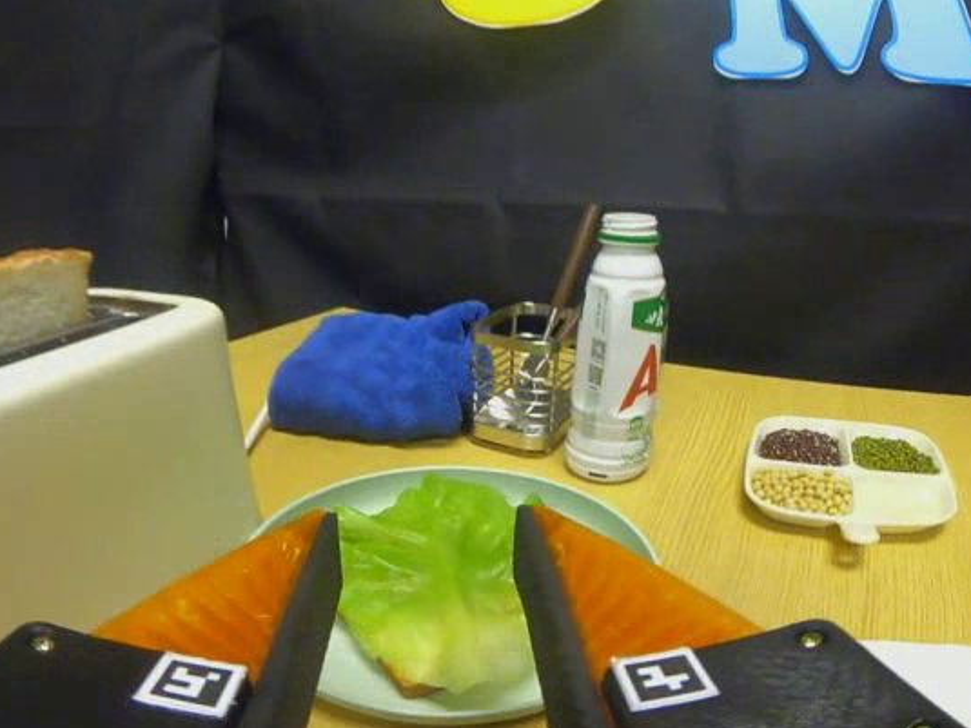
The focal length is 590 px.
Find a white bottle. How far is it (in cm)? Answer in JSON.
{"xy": [623, 316], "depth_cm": 36.6}
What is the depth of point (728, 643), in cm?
6.7
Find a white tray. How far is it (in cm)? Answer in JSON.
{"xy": [904, 501], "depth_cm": 27.2}
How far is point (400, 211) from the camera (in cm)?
87.1
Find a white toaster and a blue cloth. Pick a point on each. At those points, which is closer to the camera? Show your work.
White toaster: at (9, 489), depth ≈ 14.7 cm
Blue cloth: at (372, 383), depth ≈ 46.9 cm
Comparison: 14.7 < 46.9
Answer: white toaster
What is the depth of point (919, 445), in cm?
33.4
